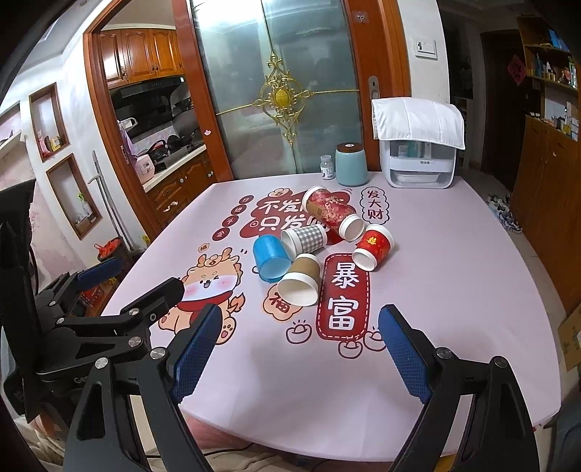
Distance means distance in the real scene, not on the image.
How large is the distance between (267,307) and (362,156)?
1.881 feet

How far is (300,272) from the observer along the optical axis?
0.40 metres

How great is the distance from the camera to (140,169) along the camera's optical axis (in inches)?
51.99

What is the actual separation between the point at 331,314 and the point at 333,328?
3.0 centimetres

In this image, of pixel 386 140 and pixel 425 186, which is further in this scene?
pixel 425 186

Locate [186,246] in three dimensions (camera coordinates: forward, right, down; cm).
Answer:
(64.9, -36.5, -0.8)

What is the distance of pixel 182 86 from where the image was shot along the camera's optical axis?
70.67 inches

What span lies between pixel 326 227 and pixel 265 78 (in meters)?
0.67

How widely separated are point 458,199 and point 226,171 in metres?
1.00

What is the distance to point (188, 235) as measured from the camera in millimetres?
696

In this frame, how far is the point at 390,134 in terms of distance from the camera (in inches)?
22.22

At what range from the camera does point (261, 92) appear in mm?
737

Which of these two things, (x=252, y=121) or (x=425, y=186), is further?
(x=252, y=121)

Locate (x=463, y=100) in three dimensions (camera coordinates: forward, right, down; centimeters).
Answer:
(184.8, 216.4, -198.0)

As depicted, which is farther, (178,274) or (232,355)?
(178,274)

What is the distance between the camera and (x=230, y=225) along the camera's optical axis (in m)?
0.69

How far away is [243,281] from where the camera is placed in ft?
1.62

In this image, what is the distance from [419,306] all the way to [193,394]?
446mm

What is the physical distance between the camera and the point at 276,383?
1.023 ft

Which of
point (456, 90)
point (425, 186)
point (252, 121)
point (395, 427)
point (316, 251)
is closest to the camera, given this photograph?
point (395, 427)

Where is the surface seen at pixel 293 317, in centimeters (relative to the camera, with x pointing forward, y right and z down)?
(40.5, -1.3, 12.8)

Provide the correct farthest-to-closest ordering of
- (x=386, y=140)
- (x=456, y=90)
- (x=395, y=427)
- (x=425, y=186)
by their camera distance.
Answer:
(x=456, y=90), (x=425, y=186), (x=386, y=140), (x=395, y=427)

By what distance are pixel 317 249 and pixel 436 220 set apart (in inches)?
13.97
